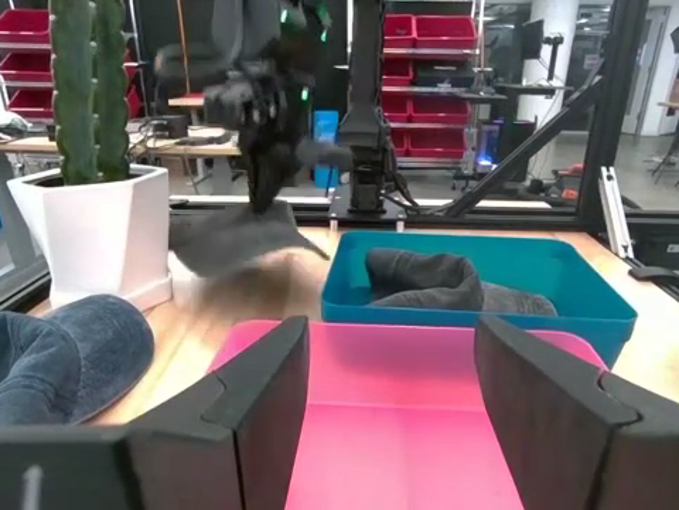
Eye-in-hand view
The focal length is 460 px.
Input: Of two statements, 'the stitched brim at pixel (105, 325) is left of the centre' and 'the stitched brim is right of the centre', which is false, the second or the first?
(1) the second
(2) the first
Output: (1) the second
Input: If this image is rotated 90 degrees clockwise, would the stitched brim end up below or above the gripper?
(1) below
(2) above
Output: (2) above
